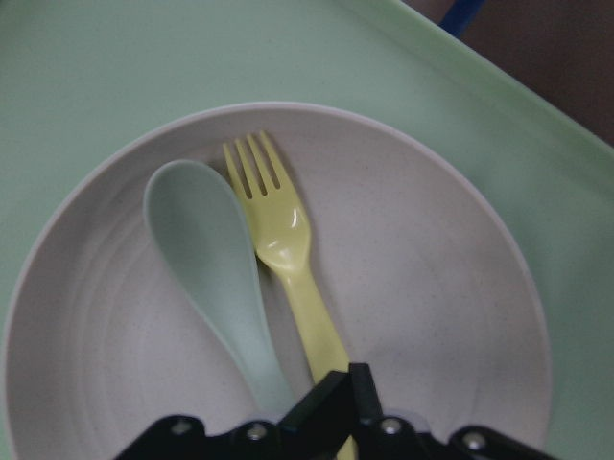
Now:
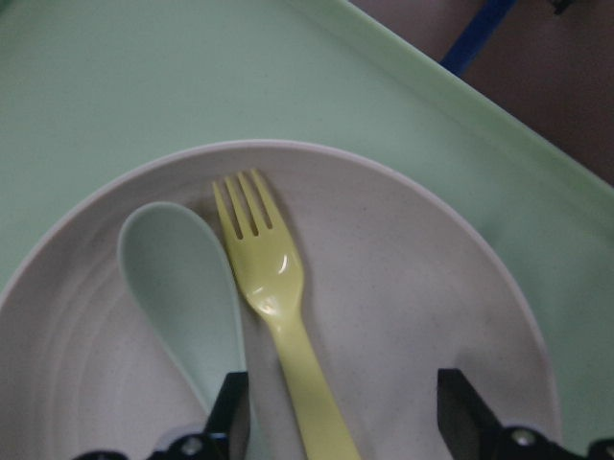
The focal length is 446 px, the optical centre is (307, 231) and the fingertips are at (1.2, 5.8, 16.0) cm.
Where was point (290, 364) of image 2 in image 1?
[301, 313]
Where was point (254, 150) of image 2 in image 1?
[261, 112]
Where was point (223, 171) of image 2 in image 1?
[233, 132]
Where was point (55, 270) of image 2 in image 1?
[77, 231]
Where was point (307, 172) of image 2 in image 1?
[311, 133]
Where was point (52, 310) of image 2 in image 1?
[76, 268]
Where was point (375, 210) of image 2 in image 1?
[376, 168]
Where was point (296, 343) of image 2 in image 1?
[306, 294]
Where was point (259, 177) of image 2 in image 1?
[267, 139]
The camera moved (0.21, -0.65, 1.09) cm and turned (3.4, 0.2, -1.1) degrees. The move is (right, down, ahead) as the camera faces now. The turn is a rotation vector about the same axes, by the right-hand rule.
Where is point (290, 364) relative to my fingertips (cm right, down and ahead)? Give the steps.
In image 1: (301, 313)
Lens distortion: small
Without the rotation = (301, 313) rotated by (-3.4, -0.2, 1.1) degrees = (298, 341)
Parallax in y = 341 - 364 = -23 px
Pixels from centre = 341 - 231 = 110 px
Depth = (focal length * move down - pixels from centre * move ahead) / parallax = (446 * (-0.65) - 110 * 1.09) / (-23) = (-289.9 - 119.9) / (-23) = -409.8 / (-23) = 17.8 cm
Right of the camera = (x - centre x) * depth / focal length = (290 - 307) * 17.8 / 446 = -0.7 cm
Down from the camera = (y - centre y) * depth / focal length = (364 - 231) * 17.8 / 446 = 5.3 cm
From the fingertips = (right, down, depth) - fingertips = (-0.7, 5.3, 17.8) - (1.2, 5.8, 16.0) = (-1.9, -0.5, 1.8) cm
Would the fingertips close on that exact spot? no
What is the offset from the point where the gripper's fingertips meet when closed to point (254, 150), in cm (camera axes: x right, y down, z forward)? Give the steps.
In image 1: (261, 112)
Lens distortion: small
Without the rotation = (261, 112) rotated by (-3.4, -0.2, 1.1) degrees = (262, 139)
Parallax in y = 139 - 150 = -11 px
Pixels from centre = 139 - 231 = -92 px
Depth = (focal length * move down - pixels from centre * move ahead) / parallax = (446 * (-0.65) - (-92) * 1.09) / (-11) = (-289.9 - (-100.28)) / (-11) = -189.62 / (-11) = 17.2 cm
Right of the camera = (x - centre x) * depth / focal length = (254 - 307) * 17.2 / 446 = -2.0 cm
Down from the camera = (y - centre y) * depth / focal length = (150 - 231) * 17.2 / 446 = -3.1 cm
From the fingertips = (right, down, depth) - fingertips = (-2.0, -3.1, 17.2) - (1.2, 5.8, 16.0) = (-3.2, -8.9, 1.2) cm
Would the fingertips close on that exact spot? no
